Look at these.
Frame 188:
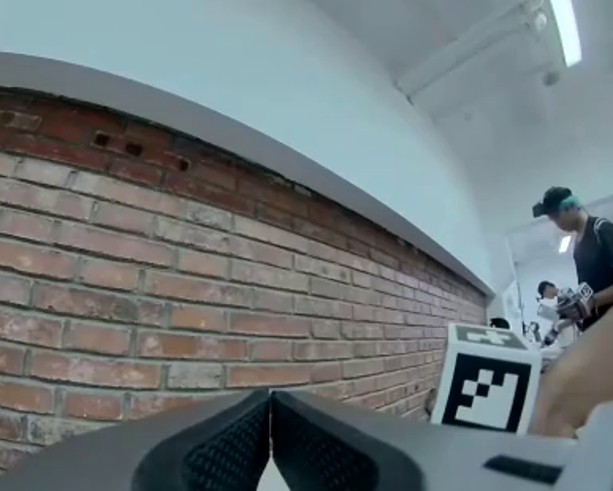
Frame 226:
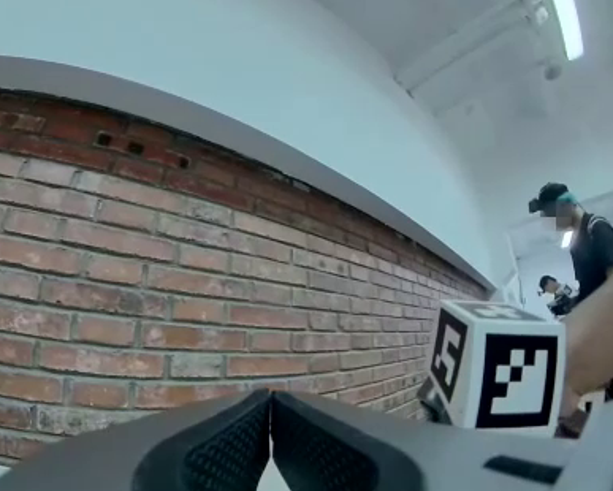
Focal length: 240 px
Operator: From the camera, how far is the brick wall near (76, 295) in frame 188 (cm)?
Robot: The camera is 30.0 cm from the brick wall near (76, 295) in frame 188.
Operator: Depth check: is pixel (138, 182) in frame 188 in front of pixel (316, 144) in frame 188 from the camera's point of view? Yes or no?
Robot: yes
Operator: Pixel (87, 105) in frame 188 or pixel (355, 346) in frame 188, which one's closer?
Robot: Pixel (87, 105) in frame 188 is nearer the lens.
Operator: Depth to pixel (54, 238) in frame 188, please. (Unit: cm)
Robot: Close to 29.7 cm.
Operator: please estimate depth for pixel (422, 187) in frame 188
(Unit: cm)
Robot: Roughly 123.9 cm.
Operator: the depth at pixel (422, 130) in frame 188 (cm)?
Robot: About 179.3 cm.
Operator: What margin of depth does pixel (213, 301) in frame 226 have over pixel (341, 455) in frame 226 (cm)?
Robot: Estimated 43.3 cm.
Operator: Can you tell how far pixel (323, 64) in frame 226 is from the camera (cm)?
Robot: Approximately 95.7 cm.
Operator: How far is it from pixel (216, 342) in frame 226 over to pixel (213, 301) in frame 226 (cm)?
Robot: Estimated: 9.2 cm.
